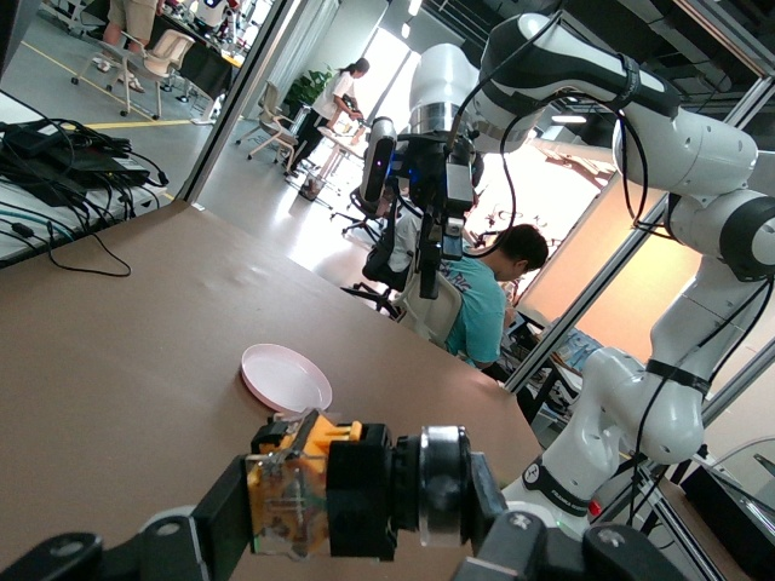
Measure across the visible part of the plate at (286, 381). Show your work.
True size ≈ 18.3 cm
Opposite edges: (243, 359), (329, 403)
Size in the image = √((329 - 243)² + (403 - 359)²) = 97 px
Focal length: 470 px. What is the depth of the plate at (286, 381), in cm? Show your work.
Depth = focal length · true size / size in the image = 470 · 18.3 / 97 = 88.7 cm
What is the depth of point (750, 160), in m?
0.613
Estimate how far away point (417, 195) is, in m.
0.613
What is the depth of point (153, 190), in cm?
125.2
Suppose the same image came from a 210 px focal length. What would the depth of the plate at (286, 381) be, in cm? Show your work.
Depth = focal length · true size / size in the image = 210 · 18.3 / 97 = 39.6 cm
